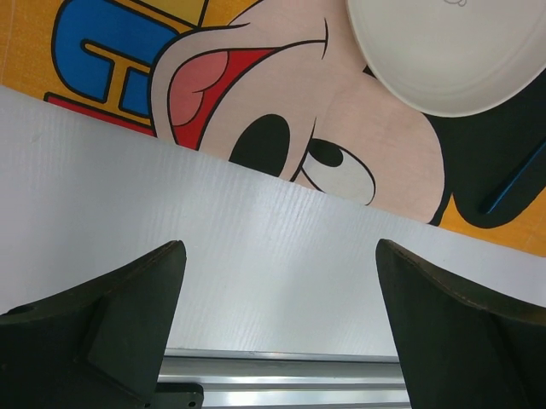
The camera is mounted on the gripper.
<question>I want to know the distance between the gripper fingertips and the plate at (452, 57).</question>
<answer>8.5 in</answer>
